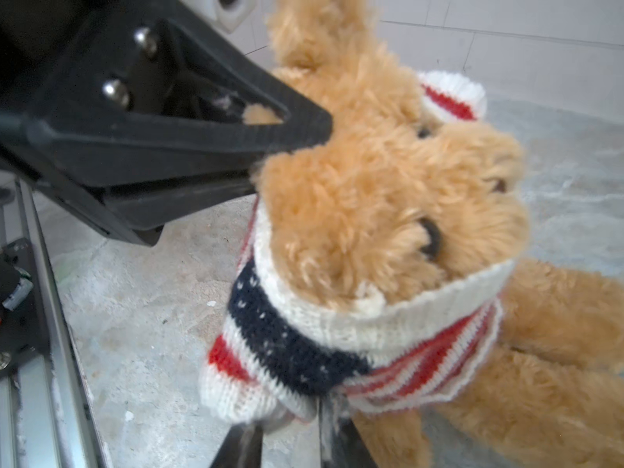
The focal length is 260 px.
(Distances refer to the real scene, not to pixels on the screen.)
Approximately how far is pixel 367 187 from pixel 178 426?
234mm

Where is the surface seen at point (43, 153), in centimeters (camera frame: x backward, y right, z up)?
(-6.2, -6.9, 2.0)

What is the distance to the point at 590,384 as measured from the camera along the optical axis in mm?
136

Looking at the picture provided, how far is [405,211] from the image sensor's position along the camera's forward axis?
0.076m

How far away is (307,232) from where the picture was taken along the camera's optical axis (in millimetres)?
68

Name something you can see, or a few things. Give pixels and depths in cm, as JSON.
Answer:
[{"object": "chin", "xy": [500, 234], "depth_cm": 7.8}]

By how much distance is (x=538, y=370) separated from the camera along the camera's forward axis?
141mm

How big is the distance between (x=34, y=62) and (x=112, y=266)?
1.020 feet

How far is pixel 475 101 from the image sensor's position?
0.401ft

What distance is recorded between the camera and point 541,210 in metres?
0.329

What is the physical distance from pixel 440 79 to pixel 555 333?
131 mm

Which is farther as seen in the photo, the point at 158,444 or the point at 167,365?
the point at 167,365

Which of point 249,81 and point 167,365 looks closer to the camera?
point 249,81

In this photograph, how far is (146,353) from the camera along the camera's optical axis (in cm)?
23.4

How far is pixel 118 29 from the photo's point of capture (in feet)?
0.246

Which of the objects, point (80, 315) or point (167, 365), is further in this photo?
point (80, 315)

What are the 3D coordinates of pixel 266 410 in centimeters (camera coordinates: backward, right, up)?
(-6.9, -1.3, -4.6)

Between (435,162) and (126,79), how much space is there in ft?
0.304
